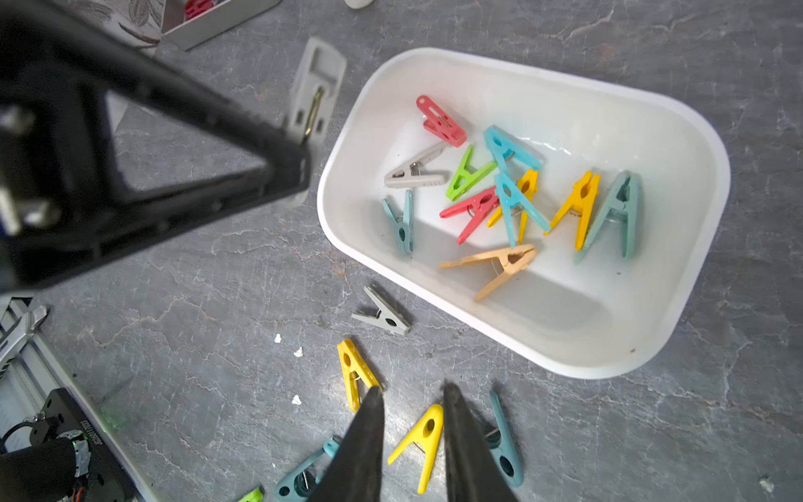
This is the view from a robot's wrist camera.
Suppose the gripper picks items starting from the bottom of the frame and working up. Which of the white clothespin at (386, 319) or the light-blue clothespin at (623, 199) does it pick second?
Answer: The light-blue clothespin.
Measuring how far the green clothespin at (464, 180) is from the light-blue clothespin at (623, 199), with the tape's end hooked on the green clothespin at (464, 180), which way does the tape run across the photo: right or left?
Answer: Right.
With y growing downward, would a filter keeping objects whose y is greater than the y of the light-blue clothespin at (623, 199) keep the white clothespin at (386, 319)?
Answer: Yes.
If the image is given a quarter turn clockwise, would the light-blue clothespin at (623, 199) end up below or above the green clothespin at (464, 180)?
Answer: Below.
